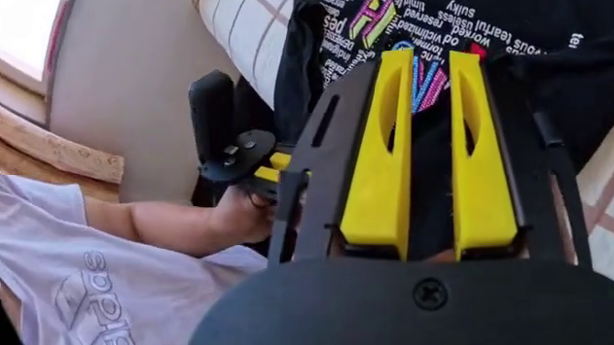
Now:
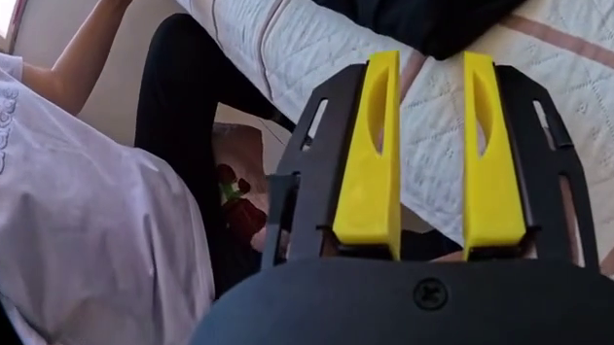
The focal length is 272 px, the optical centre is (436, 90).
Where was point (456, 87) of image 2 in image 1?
hidden
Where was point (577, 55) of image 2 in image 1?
out of view
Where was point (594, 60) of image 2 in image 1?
out of view
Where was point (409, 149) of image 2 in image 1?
hidden
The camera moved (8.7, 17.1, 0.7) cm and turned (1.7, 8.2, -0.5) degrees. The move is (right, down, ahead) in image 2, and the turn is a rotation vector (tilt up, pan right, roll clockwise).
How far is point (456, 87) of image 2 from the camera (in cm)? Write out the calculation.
In image 1: hidden, so can't triangulate
Estimated depth ≈ 17.2 cm
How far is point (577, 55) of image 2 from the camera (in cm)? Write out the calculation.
In image 1: out of view, so can't triangulate
Estimated depth ≈ 15.7 cm
